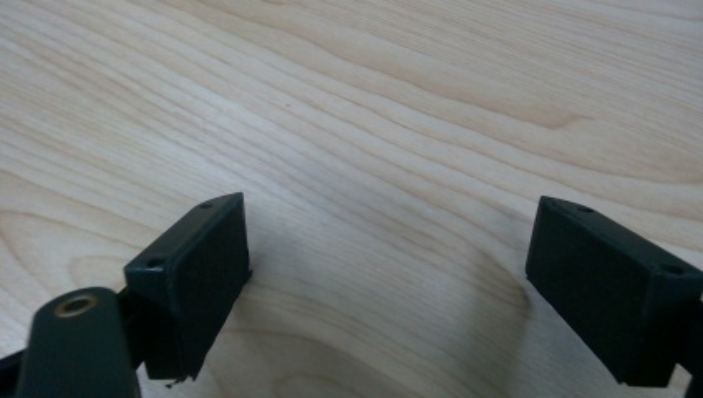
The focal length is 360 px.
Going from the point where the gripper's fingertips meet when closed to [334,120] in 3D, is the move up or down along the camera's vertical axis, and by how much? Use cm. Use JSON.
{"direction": "up", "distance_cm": 3.5}

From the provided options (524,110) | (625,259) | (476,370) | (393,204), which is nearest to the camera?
(625,259)

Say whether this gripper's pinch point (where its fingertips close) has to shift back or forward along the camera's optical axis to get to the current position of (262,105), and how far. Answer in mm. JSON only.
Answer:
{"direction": "forward", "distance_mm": 19}

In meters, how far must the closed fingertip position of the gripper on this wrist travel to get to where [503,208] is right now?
0.041

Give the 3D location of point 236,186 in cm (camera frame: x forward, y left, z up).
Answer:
(11.5, 3.7, 0.4)

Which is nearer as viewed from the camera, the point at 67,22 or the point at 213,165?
the point at 213,165

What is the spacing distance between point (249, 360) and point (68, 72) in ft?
0.420

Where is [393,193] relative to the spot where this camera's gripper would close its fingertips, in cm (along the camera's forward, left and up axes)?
(0.4, -0.5, 0.8)

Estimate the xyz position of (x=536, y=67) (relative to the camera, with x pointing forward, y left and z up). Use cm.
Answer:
(14.9, -7.7, 5.5)

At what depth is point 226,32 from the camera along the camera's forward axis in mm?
150

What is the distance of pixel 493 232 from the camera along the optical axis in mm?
111

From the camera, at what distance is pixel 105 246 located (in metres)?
0.103

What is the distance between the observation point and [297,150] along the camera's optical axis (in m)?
0.123

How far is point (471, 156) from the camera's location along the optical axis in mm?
125

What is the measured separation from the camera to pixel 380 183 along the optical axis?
0.388 feet

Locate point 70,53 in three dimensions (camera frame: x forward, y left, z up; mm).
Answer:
(139, 109, 56)

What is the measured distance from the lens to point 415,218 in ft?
0.369

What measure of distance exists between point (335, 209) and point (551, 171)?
0.076 m

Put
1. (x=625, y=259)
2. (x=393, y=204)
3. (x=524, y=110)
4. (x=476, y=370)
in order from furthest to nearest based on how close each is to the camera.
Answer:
(x=524, y=110) → (x=393, y=204) → (x=476, y=370) → (x=625, y=259)

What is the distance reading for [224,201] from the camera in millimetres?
84

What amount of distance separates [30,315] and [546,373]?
0.135 meters

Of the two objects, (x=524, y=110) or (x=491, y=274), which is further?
(x=524, y=110)

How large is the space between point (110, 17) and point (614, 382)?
21.8cm

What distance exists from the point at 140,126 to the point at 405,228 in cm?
9.7

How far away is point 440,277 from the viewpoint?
0.341 feet

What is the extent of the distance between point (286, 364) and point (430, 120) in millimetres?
94

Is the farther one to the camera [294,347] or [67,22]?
[67,22]
